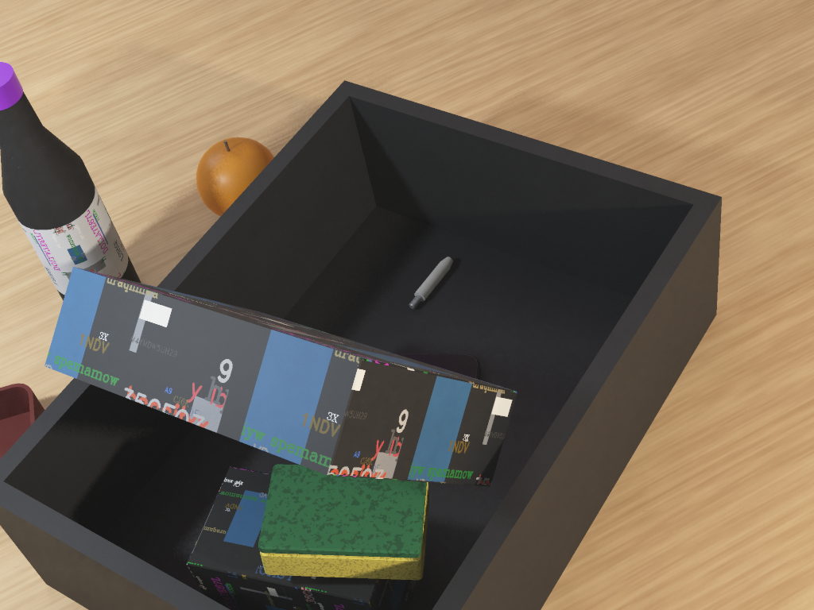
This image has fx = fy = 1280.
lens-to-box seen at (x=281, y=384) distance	62.3 cm
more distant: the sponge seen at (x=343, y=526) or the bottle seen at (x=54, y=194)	the bottle
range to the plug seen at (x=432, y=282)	95.9 cm
